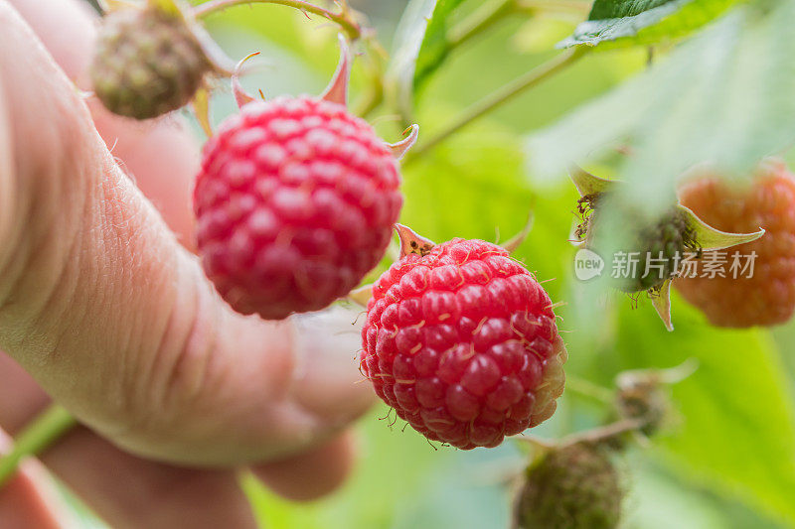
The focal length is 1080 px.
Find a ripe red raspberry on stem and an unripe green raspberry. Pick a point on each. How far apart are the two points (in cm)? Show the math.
Ripe red raspberry on stem: pixel (295, 200), depth ≈ 9.5 cm
Unripe green raspberry: pixel (146, 63), depth ≈ 11.9 cm
Difference across the image ≈ 2.5 cm
Depth difference = 11.9 - 9.5 = 2.4 cm
Distance = √(difference across the image² + depth difference²) = √(2.5² + 2.4²) = 3.5 cm
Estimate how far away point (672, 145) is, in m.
0.094
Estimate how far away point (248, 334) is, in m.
0.165
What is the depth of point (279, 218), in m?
0.095
